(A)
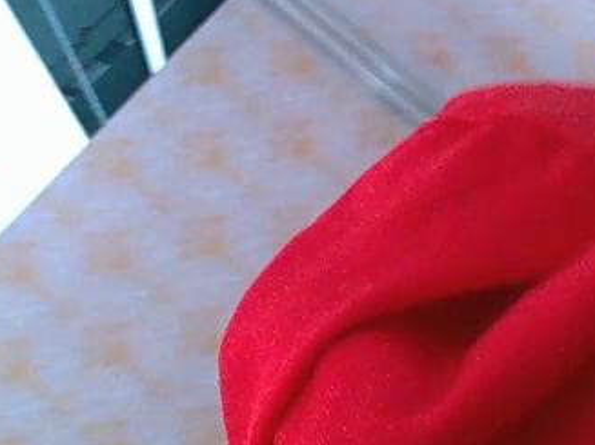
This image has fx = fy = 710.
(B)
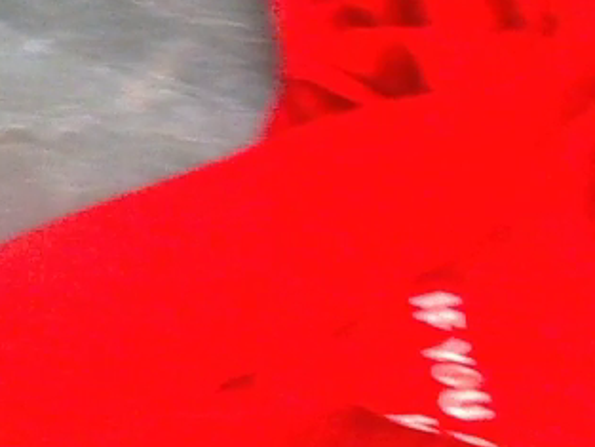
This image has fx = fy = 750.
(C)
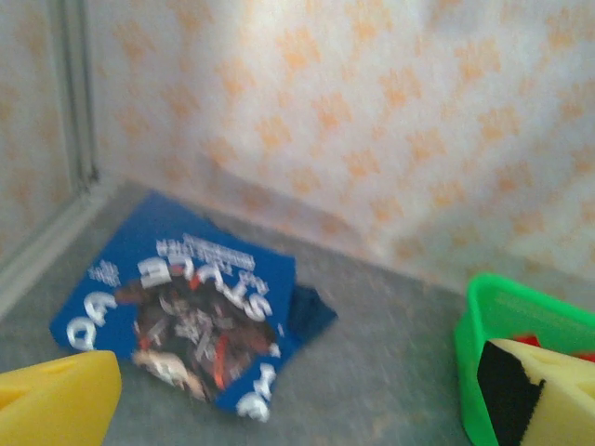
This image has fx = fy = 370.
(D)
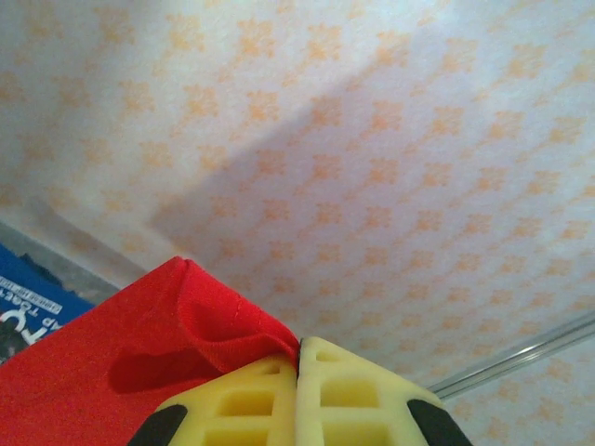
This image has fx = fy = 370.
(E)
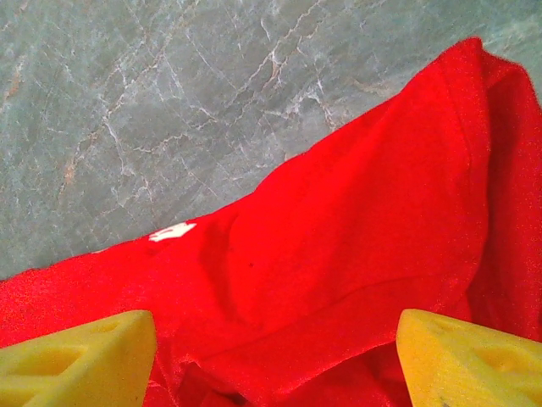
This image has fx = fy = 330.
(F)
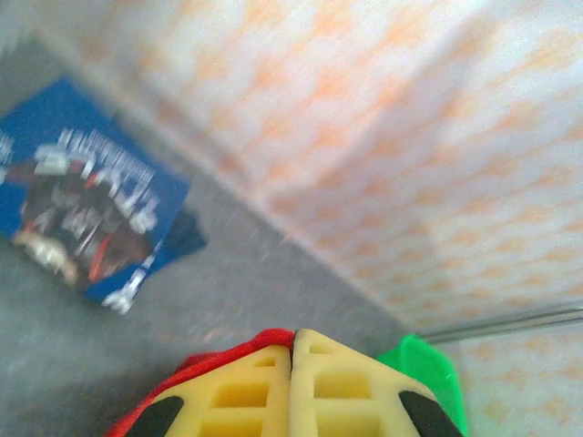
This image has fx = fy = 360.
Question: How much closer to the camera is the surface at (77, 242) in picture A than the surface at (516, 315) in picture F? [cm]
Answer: 16.4 cm.

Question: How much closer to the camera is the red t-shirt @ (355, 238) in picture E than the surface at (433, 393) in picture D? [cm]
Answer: 82.9 cm.

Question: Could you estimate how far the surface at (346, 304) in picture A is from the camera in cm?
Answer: Approx. 9.0 cm.

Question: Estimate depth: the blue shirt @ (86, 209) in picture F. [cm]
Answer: Approx. 42.9 cm.

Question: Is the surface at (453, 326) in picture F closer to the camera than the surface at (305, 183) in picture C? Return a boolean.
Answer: False

